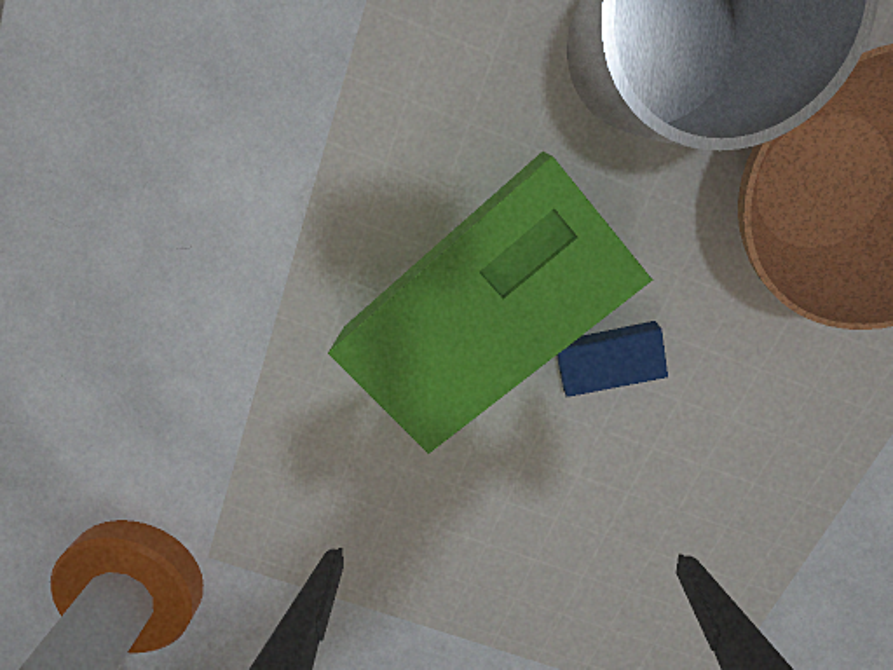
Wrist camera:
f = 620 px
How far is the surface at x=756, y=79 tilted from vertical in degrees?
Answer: 2 degrees
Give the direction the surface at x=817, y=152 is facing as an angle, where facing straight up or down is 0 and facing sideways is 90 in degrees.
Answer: 0 degrees
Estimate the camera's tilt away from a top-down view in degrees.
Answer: 19 degrees
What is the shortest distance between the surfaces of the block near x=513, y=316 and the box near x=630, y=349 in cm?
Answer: 0.9 cm
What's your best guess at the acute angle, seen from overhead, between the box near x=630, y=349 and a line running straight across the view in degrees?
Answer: 13 degrees
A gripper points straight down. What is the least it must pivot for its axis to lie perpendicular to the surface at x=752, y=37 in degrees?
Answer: 87 degrees
